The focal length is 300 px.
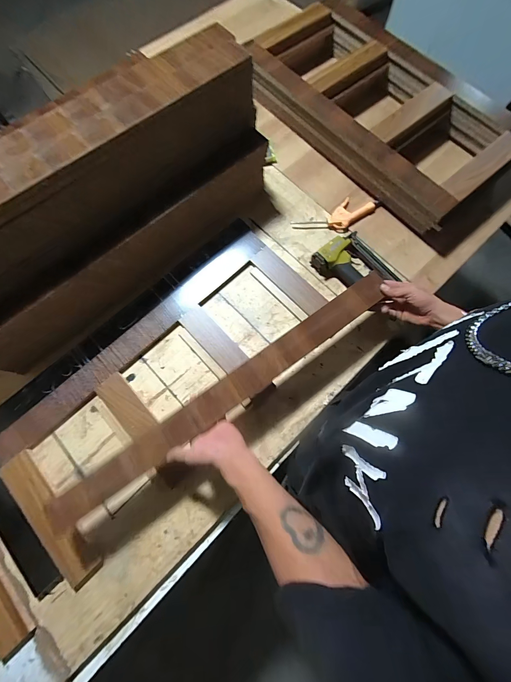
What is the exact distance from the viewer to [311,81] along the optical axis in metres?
0.778

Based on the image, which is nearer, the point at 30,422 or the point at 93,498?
the point at 93,498

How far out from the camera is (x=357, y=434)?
26.7 centimetres

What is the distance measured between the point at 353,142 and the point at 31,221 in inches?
29.03

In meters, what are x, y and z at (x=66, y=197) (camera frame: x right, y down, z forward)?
(-0.327, -0.250, 0.504)

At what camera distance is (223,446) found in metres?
0.488

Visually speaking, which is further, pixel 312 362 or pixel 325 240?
pixel 325 240

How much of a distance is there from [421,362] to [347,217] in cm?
60.3

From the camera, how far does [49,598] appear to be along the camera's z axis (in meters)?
0.587

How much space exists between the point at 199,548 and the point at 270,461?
0.694ft

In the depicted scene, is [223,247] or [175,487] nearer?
[175,487]

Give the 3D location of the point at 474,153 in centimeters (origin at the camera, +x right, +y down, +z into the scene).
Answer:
(66.3, -57.1, 84.8)

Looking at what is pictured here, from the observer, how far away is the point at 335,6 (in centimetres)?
89.7

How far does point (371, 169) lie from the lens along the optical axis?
28.94 inches

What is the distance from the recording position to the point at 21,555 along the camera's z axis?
1.991 ft

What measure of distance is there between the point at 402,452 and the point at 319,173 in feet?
2.792

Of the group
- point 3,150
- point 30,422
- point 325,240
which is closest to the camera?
point 3,150

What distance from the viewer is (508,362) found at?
18.5 cm

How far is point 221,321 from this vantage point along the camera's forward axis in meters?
0.716

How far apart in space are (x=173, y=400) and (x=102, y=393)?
15.5 centimetres

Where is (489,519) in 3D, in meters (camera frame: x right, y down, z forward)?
(0.114, 0.086, 0.148)

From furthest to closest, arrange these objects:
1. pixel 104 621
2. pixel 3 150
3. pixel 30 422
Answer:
pixel 30 422
pixel 104 621
pixel 3 150

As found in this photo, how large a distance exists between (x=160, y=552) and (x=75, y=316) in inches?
19.72
